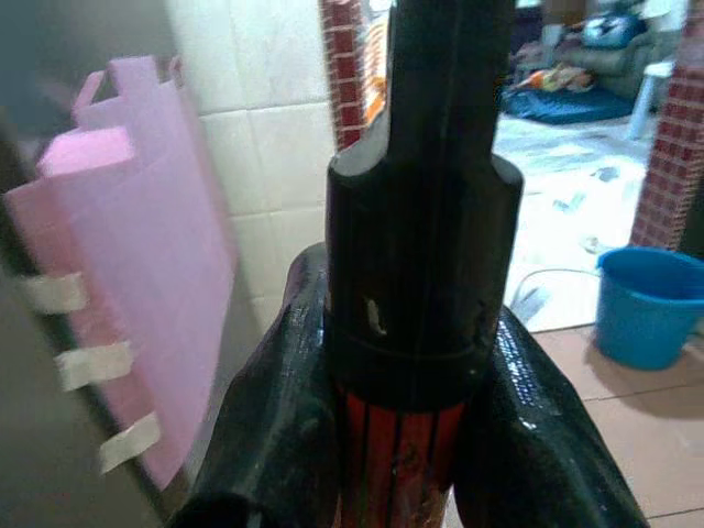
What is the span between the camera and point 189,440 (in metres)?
0.53

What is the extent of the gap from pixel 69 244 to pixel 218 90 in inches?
26.11

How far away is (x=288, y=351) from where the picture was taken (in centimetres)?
6.2

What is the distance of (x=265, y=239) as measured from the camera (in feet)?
3.59

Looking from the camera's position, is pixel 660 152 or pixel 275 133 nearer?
pixel 275 133

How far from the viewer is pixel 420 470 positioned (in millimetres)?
64

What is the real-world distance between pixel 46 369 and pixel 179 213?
0.956 feet

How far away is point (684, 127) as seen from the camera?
116.3 centimetres

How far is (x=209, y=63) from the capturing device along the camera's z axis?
908mm

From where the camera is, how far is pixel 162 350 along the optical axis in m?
0.50

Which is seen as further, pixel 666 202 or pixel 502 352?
pixel 666 202

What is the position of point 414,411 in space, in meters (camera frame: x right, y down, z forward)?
(0.008, 0.019, 0.059)

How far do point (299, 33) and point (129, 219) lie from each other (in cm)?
60.4

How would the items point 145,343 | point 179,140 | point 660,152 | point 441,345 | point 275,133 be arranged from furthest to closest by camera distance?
1. point 660,152
2. point 275,133
3. point 179,140
4. point 145,343
5. point 441,345

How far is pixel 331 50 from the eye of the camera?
0.91 m

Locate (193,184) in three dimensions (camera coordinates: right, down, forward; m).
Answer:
(-0.260, -0.132, 0.728)

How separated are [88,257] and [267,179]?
2.174ft

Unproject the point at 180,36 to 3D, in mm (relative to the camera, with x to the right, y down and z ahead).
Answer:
(-339, -452, 881)

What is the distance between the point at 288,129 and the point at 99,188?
0.60 metres

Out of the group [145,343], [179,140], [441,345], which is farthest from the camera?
[179,140]

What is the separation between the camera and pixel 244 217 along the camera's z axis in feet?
3.49

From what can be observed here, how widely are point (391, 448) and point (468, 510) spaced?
1.4 centimetres
